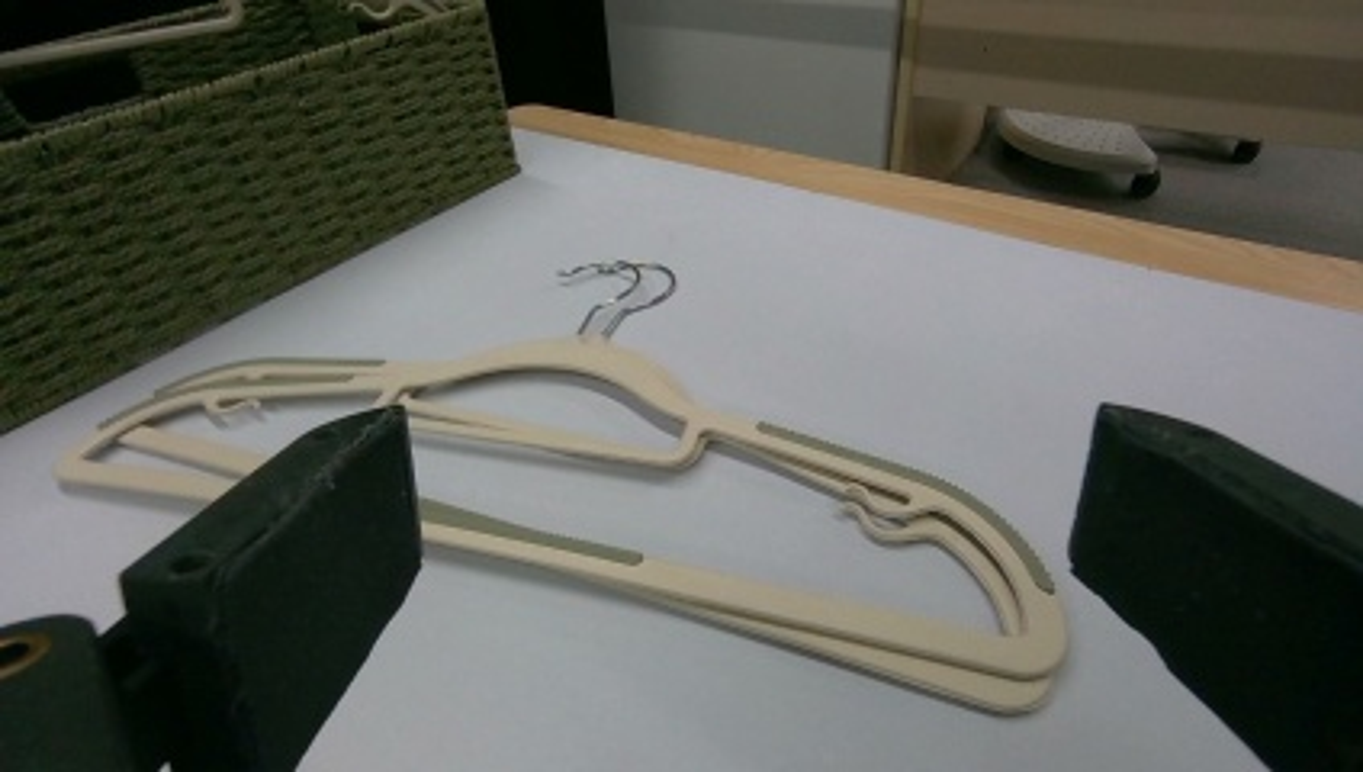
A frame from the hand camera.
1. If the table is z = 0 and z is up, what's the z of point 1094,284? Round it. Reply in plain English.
Its height is 0.00 m.
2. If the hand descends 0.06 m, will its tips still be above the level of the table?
Yes
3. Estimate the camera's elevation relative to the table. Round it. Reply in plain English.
The camera is at 0.21 m.
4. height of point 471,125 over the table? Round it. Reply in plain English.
It's 0.05 m up.
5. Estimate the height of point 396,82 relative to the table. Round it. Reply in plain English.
Its height is 0.09 m.
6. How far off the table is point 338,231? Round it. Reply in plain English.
It's 0.02 m up.
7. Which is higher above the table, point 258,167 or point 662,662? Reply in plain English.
Point 258,167 is higher.
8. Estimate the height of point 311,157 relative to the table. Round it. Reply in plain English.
Its height is 0.07 m.
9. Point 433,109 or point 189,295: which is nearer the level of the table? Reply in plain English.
Point 189,295 is lower.
